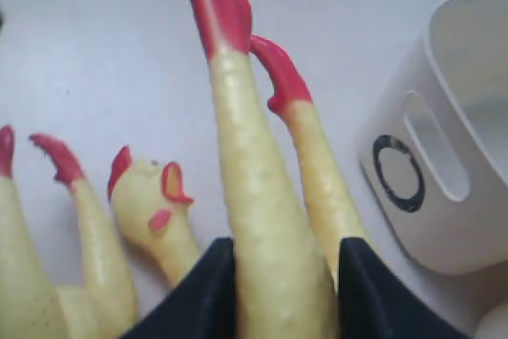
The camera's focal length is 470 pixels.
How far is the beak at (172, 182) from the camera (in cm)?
34.1
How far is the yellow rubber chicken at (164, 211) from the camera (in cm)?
30.5
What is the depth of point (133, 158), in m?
0.379
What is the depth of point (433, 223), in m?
0.342
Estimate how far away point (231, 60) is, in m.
0.134
